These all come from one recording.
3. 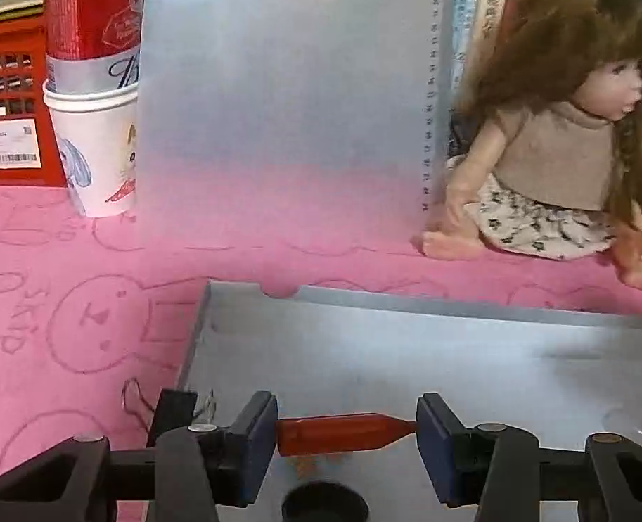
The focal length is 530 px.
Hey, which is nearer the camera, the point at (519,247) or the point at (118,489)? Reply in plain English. Looking at the point at (519,247) and the point at (118,489), the camera sits closer to the point at (118,489).
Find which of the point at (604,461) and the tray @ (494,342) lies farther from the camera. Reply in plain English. In terms of distance to the camera, between the point at (604,461) and the tray @ (494,342) the larger belongs to the tray @ (494,342).
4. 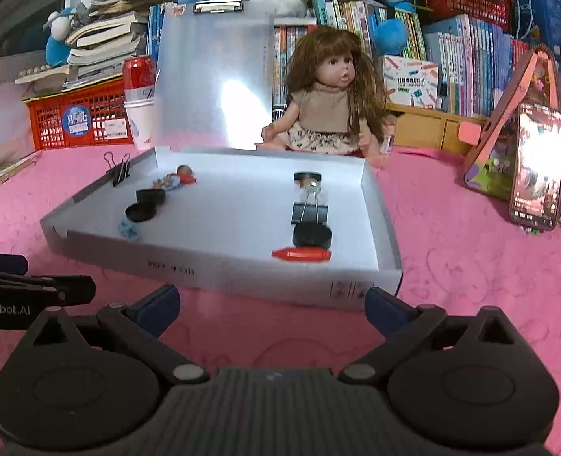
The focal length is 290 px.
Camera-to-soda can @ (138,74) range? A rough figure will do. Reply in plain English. The camera is separated from the soda can @ (138,74) by 0.44 metres.
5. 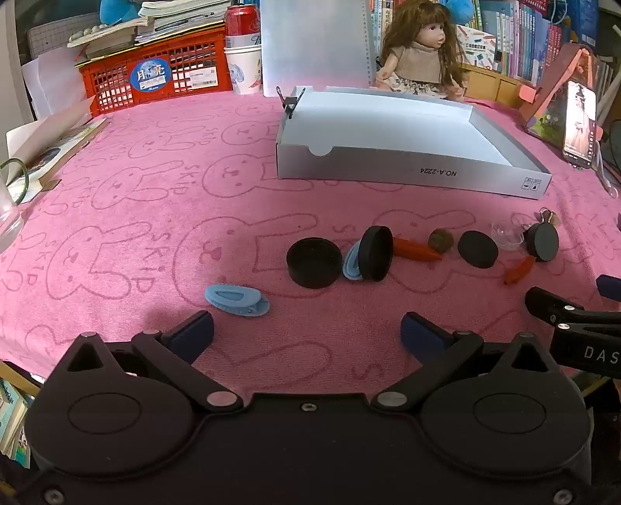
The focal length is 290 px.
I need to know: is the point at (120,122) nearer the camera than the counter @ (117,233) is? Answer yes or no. no
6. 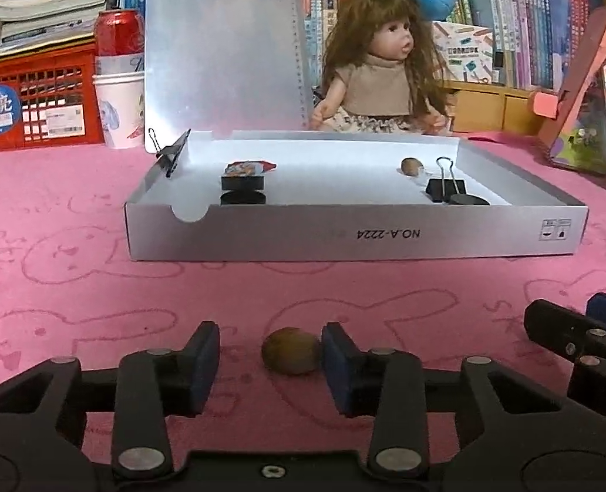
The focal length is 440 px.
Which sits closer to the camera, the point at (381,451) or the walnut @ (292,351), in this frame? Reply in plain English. The point at (381,451) and the walnut @ (292,351) differ in depth, and the closer of them is the point at (381,451).
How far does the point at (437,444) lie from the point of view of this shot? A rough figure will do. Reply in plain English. From the lens, the point at (437,444) is about 0.14 metres away.
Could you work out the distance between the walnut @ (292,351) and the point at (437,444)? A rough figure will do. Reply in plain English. A straight line from the walnut @ (292,351) to the point at (437,444) would be 0.07 metres long.
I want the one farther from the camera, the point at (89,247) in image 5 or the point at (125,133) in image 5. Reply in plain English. Between the point at (89,247) in image 5 and the point at (125,133) in image 5, the greater distance from the camera belongs to the point at (125,133) in image 5.
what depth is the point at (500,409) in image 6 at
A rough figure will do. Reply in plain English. The camera is separated from the point at (500,409) in image 6 by 0.07 metres.
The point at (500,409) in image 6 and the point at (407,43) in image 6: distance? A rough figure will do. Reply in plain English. The actual distance between the point at (500,409) in image 6 and the point at (407,43) in image 6 is close to 0.56 metres.
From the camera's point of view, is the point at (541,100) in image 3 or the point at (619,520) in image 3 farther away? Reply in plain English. Comparing how far the point at (619,520) in image 3 and the point at (541,100) in image 3 are from the camera, the farther is the point at (541,100) in image 3.
